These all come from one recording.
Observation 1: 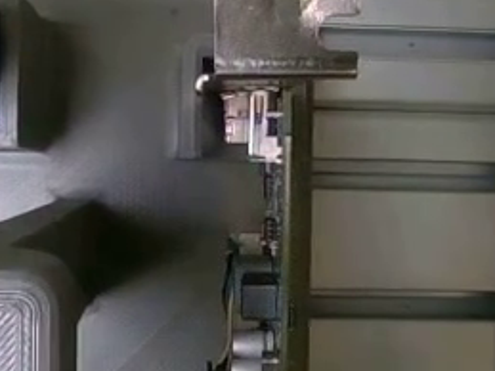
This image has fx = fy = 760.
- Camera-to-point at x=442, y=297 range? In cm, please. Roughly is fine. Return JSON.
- {"answer_cm": 24}
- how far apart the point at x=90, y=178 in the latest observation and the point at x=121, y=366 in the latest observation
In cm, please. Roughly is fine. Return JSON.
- {"answer_cm": 6}
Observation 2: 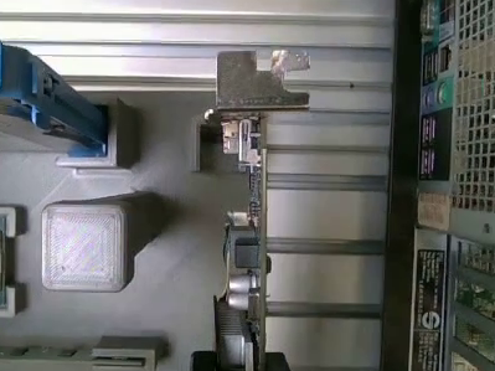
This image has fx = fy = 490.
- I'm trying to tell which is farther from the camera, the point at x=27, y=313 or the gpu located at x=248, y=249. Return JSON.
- {"answer": "point at x=27, y=313"}
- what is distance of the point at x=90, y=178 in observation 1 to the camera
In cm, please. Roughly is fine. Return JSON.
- {"answer_cm": 22}
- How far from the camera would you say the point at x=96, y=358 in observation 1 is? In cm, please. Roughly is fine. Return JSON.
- {"answer_cm": 22}
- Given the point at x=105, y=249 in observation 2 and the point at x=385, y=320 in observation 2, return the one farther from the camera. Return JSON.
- {"answer": "point at x=385, y=320 in observation 2"}
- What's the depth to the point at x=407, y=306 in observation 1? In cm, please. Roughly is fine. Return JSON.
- {"answer_cm": 24}
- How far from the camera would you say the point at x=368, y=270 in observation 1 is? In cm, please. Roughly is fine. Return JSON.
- {"answer_cm": 23}
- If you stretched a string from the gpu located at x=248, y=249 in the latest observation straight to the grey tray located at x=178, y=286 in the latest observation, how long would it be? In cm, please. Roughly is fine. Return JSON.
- {"answer_cm": 16}
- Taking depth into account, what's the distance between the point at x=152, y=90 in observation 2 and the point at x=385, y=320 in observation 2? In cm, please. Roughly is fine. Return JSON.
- {"answer_cm": 19}
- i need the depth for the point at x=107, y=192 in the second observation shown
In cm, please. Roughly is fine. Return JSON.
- {"answer_cm": 29}
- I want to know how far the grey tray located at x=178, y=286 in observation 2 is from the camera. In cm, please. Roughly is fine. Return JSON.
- {"answer_cm": 29}
